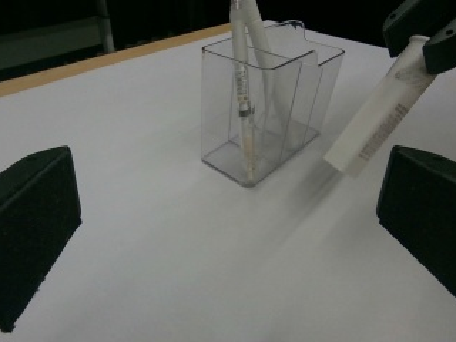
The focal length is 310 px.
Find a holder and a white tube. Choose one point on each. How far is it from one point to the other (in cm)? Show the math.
Holder: at (291, 86), depth: about 22.5 cm
White tube: at (402, 86), depth: about 18.4 cm
Offset across the image: about 5.7 cm
Depth offset = 22.5 - 18.4 = 4.1 cm
Total distance = sqrt(offset across the image^2 + depth offset^2) = sqrt(5.7^2 + 4.1^2) = 7.0 cm
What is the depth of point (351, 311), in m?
0.179
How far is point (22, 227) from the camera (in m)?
0.064
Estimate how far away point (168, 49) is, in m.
0.534
